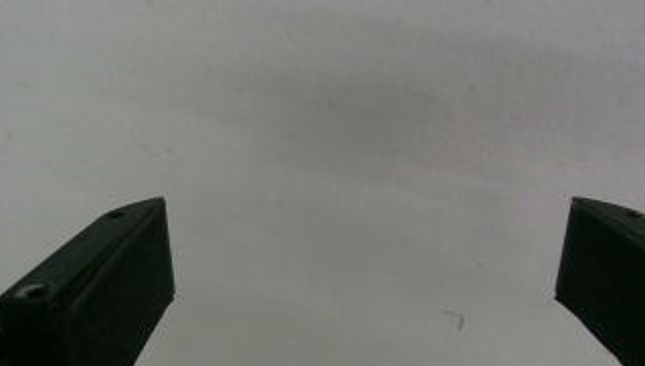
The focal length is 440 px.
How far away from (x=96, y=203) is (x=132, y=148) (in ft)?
0.091

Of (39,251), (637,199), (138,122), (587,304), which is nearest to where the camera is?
(587,304)

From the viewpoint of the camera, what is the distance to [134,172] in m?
0.158

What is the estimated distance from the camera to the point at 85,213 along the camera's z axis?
167 millimetres

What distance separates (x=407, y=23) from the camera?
5.10 inches

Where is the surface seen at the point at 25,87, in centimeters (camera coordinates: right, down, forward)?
(-10.8, -3.4, 15.9)

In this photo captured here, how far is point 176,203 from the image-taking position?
158 mm

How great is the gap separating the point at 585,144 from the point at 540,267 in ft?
0.133

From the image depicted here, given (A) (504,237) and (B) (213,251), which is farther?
(B) (213,251)

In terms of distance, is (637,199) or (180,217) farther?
(180,217)

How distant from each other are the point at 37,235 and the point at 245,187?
92 mm

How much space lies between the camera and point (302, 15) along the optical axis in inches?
5.30

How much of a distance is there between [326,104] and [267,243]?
53 millimetres

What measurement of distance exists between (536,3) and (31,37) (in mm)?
164

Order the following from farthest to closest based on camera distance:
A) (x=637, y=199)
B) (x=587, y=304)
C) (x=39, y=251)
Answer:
(x=39, y=251) > (x=637, y=199) > (x=587, y=304)

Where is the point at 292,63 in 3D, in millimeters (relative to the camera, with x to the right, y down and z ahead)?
(-9, -37, 139)

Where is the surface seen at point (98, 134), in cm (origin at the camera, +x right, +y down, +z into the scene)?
(-8.0, -1.7, 15.8)

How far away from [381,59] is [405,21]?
0.013 meters

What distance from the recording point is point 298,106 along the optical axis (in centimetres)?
14.1

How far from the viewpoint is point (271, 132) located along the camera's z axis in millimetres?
145

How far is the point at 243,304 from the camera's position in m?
0.163

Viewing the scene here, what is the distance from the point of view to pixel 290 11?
13.5 cm
